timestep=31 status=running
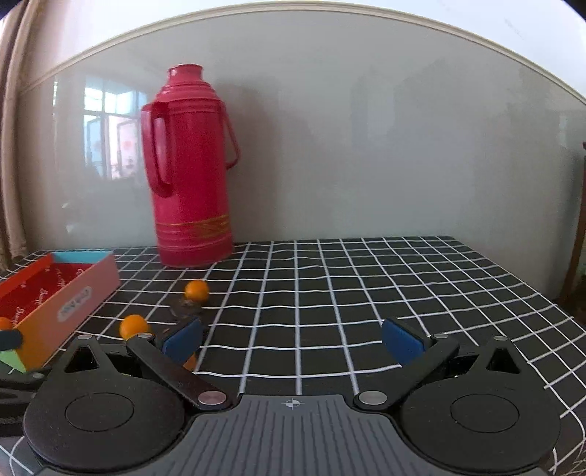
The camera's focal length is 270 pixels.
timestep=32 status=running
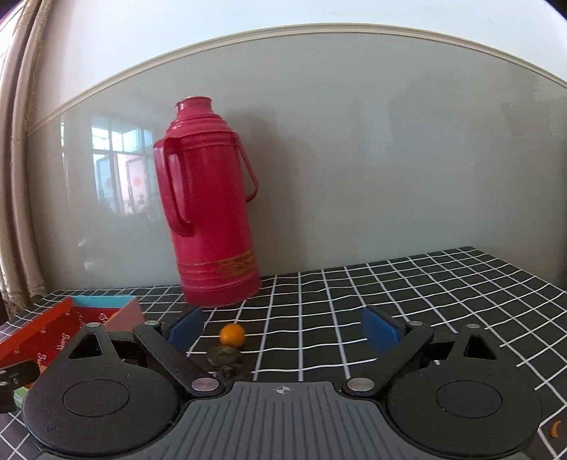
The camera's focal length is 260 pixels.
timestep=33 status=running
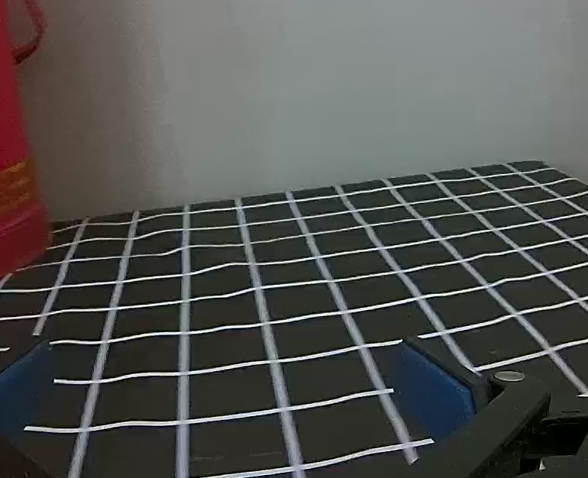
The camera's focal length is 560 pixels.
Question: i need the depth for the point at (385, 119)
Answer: 21.9 inches

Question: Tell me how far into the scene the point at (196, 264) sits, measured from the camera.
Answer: 16.1 inches

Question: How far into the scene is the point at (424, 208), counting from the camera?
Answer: 18.9 inches

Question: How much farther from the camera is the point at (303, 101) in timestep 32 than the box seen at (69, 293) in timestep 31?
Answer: 9.5 inches

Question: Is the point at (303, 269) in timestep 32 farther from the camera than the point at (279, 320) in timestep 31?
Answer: yes

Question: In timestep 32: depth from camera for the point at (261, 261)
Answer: 22.5 inches

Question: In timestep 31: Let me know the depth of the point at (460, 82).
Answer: 18.8 inches

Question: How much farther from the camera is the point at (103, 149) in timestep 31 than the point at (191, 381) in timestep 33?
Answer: 9.9 inches

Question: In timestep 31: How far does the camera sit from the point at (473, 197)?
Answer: 22.4 inches

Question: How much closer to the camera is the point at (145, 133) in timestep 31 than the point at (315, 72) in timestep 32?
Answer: 5.3 inches

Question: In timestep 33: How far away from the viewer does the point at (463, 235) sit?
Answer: 16.9 inches

